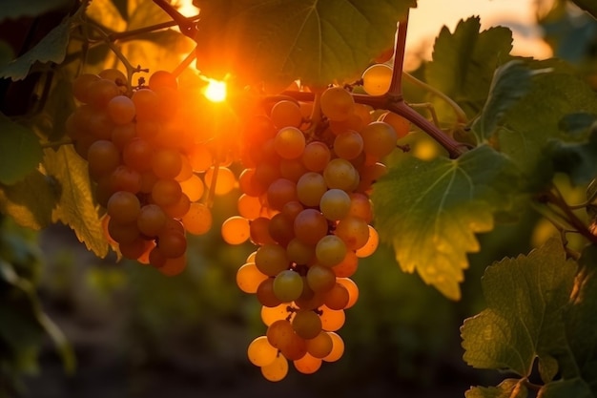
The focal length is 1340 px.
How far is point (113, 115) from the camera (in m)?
0.69
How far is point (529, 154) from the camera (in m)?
0.62
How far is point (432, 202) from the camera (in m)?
0.62
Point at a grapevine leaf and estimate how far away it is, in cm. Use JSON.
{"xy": [442, 211], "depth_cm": 60.8}
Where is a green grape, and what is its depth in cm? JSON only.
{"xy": [340, 175], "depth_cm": 65.8}
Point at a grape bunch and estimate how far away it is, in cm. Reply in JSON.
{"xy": [307, 224], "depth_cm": 65.4}
